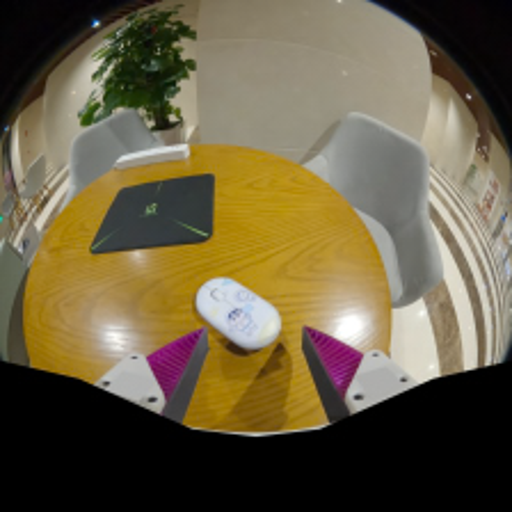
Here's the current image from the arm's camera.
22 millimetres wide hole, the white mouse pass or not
No.
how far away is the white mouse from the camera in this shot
206 millimetres.
